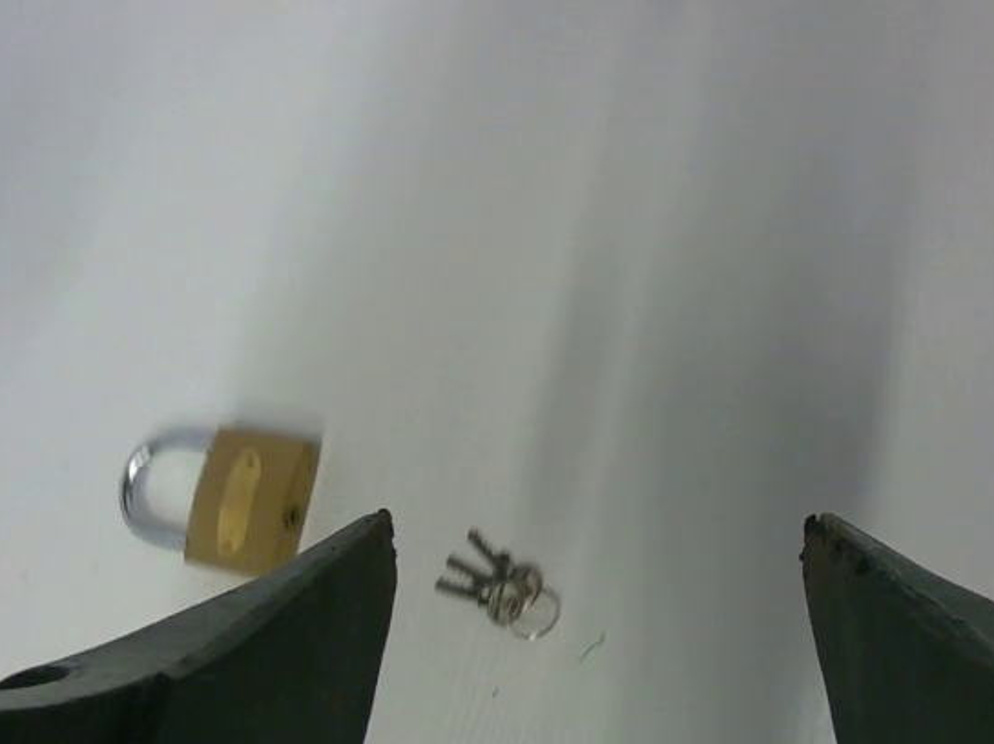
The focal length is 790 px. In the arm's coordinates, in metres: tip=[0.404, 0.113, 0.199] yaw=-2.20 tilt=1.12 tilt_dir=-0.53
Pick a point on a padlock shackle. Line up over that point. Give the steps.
Padlock shackle: pixel (150, 527)
Where the gripper would land: (693, 578)
Gap right in the image ≈ -0.270 m
Gap up in the image ≈ 0.027 m
Image right, in the arm's axes = (cos(yaw), sin(yaw)) = (cos(-2.20), sin(-2.20)) = (-0.589, -0.808)
Image up, in the arm's axes = (-sin(yaw), cos(yaw)) = (0.808, -0.589)
Move = gap right × image right + gap up × image up = -0.270 × (-0.589, -0.808) + 0.027 × (0.808, -0.589) = (0.181, 0.202) m
Goal = tip + move = (0.404, 0.113) + (0.181, 0.202) = (0.585, 0.315) m
Length of the move = √(0.181² + 0.202²) = 0.271 m
Lined up before moving (within 0.02 m)? 0.271 ≥ 0.02, so no
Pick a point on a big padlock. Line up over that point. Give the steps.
Big padlock: pixel (241, 533)
Where the gripper would land: (693, 578)
Gap right in the image ≈ -0.206 m
Gap up in the image ≈ 0.022 m
Image right, in the arm's axes = (cos(yaw), sin(yaw)) = (cos(-2.20), sin(-2.20)) = (-0.589, -0.808)
Image up, in the arm's axes = (-sin(yaw), cos(yaw)) = (0.808, -0.589)
Move = gap right × image right + gap up × image up = -0.206 × (-0.589, -0.808) + 0.022 × (0.808, -0.589) = (0.139, 0.153) m
Goal = tip + move = (0.404, 0.113) + (0.139, 0.153) = (0.543, 0.266) m
Length of the move = √(0.139² + 0.153²) = 0.207 m
Lined up before moving (within 0.02 m)? 0.207 ≥ 0.02, so no
